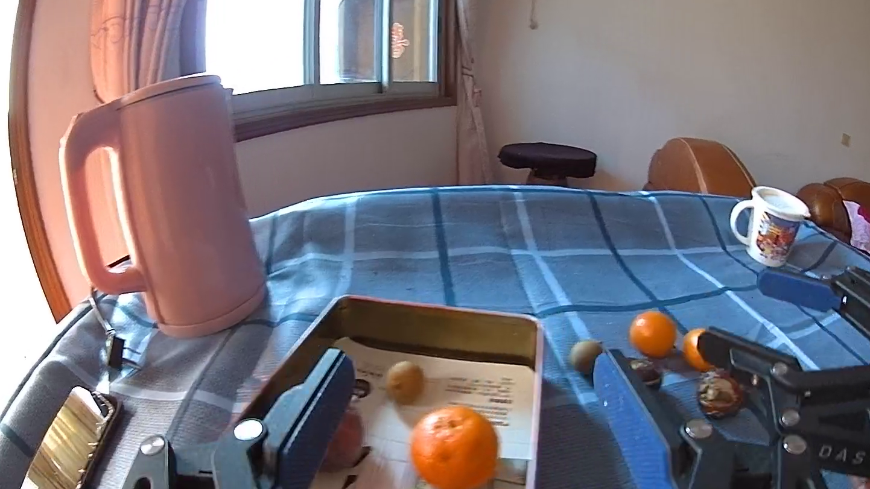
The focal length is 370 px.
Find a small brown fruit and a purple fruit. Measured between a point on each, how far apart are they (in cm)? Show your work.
Small brown fruit: at (405, 381), depth ≈ 22.3 cm
Purple fruit: at (341, 447), depth ≈ 16.0 cm
Offset in the image plane ≈ 2.8 cm
Depth offset = 22.3 − 16.0 = 6.3 cm
Distance = √(offset in the image plane² + depth offset²) = √(2.8² + 6.3²) = 6.9 cm
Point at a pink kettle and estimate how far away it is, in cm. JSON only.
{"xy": [175, 206], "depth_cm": 23.5}
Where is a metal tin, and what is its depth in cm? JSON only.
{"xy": [435, 312], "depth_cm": 25.1}
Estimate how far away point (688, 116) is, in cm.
203.0
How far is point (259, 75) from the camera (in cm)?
103.7
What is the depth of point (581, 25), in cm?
205.0
